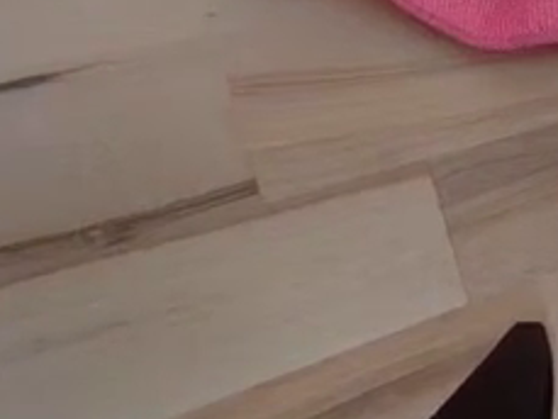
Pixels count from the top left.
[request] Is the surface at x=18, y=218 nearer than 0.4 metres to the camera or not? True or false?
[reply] true
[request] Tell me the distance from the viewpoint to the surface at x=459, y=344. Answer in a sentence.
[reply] I'd estimate 0.236 metres.
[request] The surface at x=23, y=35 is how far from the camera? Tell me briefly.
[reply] Roughly 0.215 metres.
